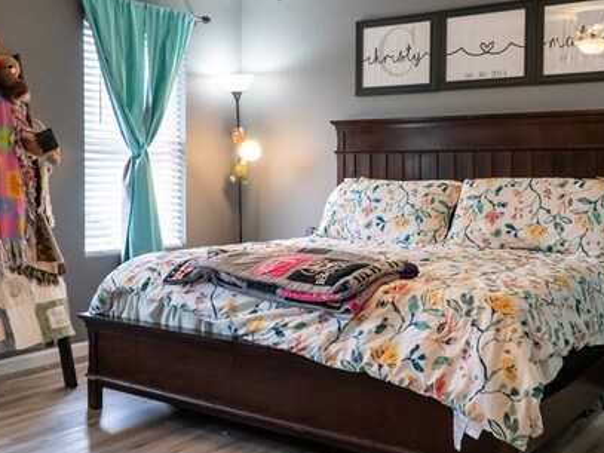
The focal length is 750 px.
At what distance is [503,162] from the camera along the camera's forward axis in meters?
4.50

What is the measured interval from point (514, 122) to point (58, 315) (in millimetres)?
2809

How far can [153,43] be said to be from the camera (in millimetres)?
4857

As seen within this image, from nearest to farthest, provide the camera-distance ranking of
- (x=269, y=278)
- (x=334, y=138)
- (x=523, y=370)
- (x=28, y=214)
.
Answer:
(x=523, y=370)
(x=269, y=278)
(x=28, y=214)
(x=334, y=138)

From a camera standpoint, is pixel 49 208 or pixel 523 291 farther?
pixel 49 208

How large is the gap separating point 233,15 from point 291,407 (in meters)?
3.55

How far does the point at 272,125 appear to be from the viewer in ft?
18.3

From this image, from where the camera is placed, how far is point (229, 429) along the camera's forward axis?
11.0 feet

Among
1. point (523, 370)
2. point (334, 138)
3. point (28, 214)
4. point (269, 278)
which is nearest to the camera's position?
point (523, 370)

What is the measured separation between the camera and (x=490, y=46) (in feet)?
15.1

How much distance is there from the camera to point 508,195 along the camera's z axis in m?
4.09

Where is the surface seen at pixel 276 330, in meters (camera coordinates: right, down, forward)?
(-0.10, 0.40, 2.91)

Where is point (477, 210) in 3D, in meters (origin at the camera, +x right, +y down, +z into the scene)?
(0.95, -0.09, 4.12)

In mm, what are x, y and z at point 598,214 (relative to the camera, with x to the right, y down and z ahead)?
(1496, -61, 3825)

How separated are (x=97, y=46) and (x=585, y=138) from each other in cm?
290

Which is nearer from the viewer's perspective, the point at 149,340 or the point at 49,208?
the point at 149,340

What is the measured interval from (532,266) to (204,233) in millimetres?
2803

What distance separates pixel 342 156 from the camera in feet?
17.0

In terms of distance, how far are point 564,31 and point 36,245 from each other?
3.21m

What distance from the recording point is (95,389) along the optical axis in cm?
360

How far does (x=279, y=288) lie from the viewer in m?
2.89

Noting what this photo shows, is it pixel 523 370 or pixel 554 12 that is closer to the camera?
pixel 523 370

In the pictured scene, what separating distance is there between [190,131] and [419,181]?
5.68 feet
